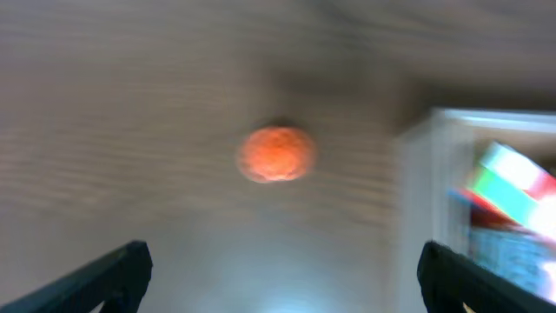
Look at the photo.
<question>How wide is the orange disc from the gripper's point of view? Round it. Spell it out.</question>
<answer>five centimetres</answer>
<question>The orange disc: how long? Round it. Spell it out.</question>
<answer>eight centimetres</answer>
